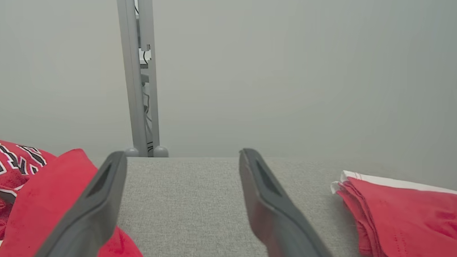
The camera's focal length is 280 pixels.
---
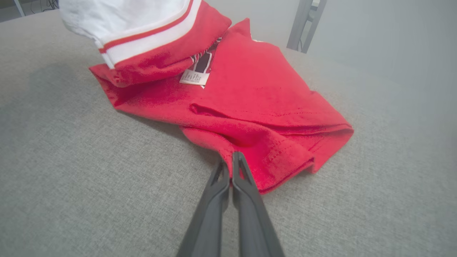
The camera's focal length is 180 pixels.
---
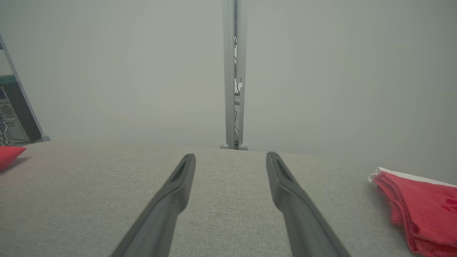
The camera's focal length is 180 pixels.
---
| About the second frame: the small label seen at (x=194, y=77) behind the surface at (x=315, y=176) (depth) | 1.9 in |
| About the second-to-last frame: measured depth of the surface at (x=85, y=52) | 9.5 in |
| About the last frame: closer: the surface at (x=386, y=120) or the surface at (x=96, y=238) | The surface at (x=96, y=238) |
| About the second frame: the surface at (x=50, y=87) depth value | 7.4 in |
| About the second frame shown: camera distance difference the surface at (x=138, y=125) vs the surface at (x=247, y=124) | 0.8 in |
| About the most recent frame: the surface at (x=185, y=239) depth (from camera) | 8.0 in |
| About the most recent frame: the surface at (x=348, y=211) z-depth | 9.5 in |
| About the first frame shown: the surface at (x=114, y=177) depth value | 3.5 in |
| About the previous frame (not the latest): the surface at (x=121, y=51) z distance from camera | 5.2 in |
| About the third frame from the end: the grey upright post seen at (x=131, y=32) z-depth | 23.4 in |
